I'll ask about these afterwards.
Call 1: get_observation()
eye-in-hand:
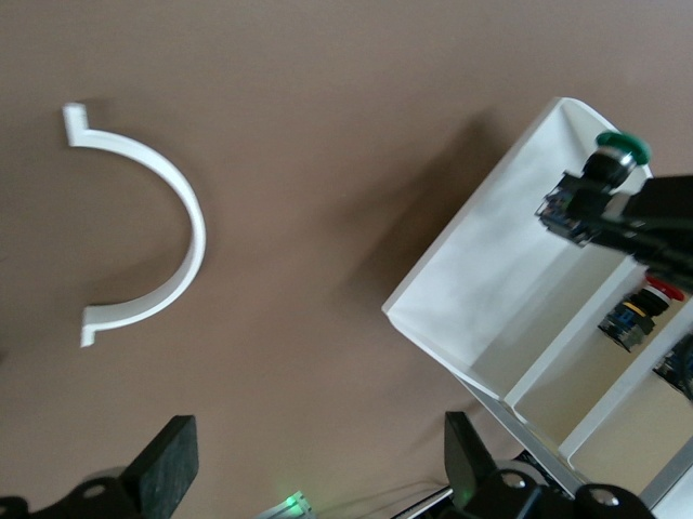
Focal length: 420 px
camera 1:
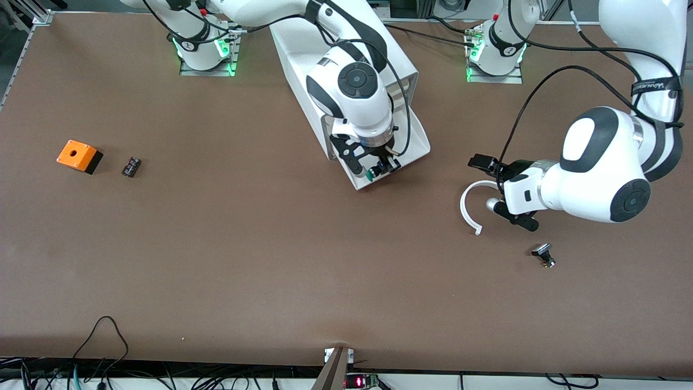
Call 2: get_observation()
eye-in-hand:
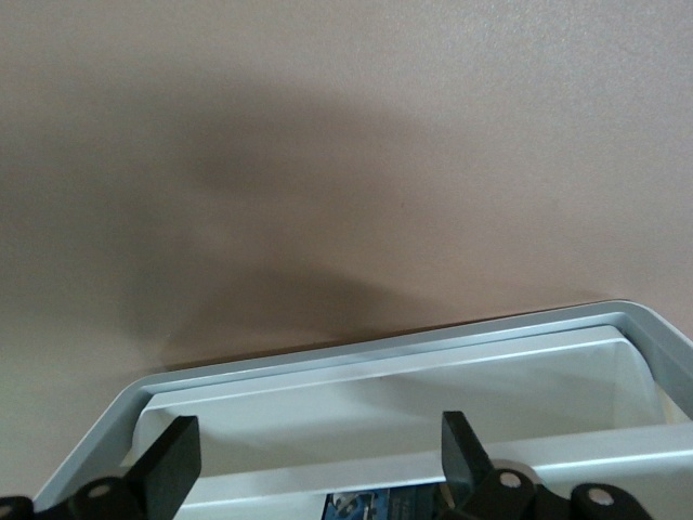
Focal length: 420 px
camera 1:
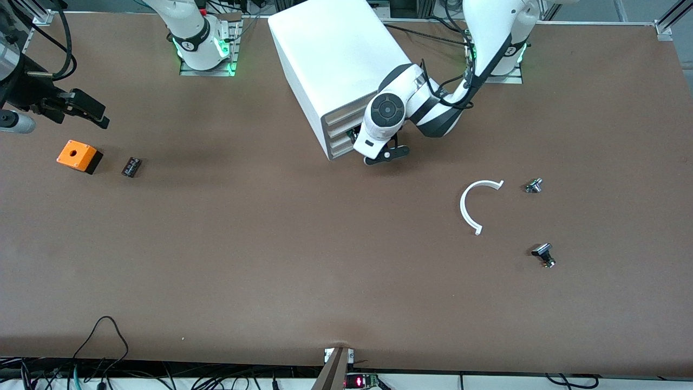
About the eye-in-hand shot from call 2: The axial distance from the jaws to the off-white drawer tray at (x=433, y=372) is 4 centimetres.
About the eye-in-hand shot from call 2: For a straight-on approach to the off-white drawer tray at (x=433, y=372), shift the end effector 5 centimetres right and 1 centimetre up.
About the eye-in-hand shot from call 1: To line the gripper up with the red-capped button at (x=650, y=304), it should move 31 centimetres right and 0 centimetres up.
